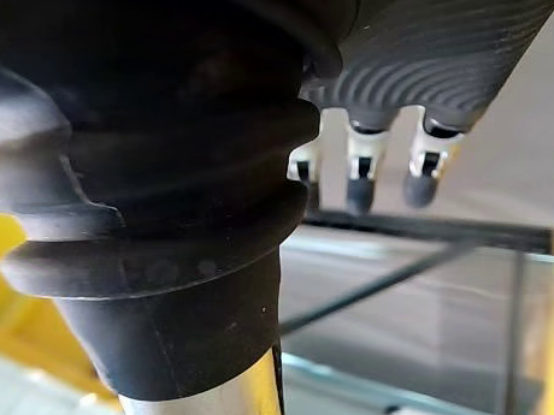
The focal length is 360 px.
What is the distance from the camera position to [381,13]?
0.07 meters

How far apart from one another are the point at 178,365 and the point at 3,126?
5.2 centimetres

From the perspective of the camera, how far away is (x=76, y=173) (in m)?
0.06

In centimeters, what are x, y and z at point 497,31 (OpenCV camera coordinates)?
(4.4, -3.5, 7.3)

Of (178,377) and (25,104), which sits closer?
(25,104)

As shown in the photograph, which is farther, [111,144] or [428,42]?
[428,42]

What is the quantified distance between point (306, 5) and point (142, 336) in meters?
0.07

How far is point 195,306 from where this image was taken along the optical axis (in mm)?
74

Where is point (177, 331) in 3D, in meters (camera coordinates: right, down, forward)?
(-0.020, 0.026, 0.074)

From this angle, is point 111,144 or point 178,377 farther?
point 178,377

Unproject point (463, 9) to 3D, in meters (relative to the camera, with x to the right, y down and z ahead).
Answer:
(0.033, -0.035, 0.065)

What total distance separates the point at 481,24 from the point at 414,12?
0.044 feet

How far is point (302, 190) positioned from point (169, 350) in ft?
0.14

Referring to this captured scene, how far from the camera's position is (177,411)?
79 millimetres

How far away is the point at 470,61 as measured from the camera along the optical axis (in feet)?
0.27

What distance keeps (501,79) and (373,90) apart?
0.03 metres

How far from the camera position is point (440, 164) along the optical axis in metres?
0.17

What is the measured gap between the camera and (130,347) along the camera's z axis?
7.5 cm

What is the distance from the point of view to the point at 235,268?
0.07 meters

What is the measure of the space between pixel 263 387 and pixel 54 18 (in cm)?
7.9

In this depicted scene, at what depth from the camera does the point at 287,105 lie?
0.07 meters
